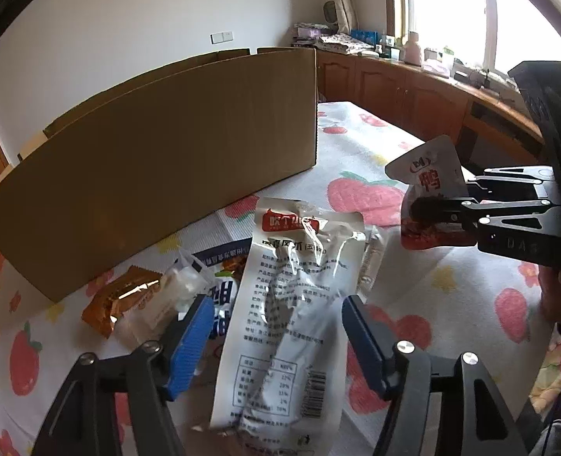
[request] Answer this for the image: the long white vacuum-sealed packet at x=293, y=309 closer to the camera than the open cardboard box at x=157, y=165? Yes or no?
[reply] Yes.
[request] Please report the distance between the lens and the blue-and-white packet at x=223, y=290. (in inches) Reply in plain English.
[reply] From the viewpoint of this photo, the blue-and-white packet at x=223, y=290 is 5.1 inches away.
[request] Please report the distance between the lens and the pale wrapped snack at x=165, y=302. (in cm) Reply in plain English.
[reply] Looking through the camera, the pale wrapped snack at x=165, y=302 is about 12.6 centimetres away.
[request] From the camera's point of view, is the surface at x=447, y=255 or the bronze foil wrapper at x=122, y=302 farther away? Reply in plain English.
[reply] Between the bronze foil wrapper at x=122, y=302 and the surface at x=447, y=255, the more distant from the lens is the surface at x=447, y=255.
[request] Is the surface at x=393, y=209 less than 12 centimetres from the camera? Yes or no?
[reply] No.
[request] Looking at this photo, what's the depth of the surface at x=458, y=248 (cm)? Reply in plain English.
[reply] The surface at x=458, y=248 has a depth from the camera of 15.4 centimetres.
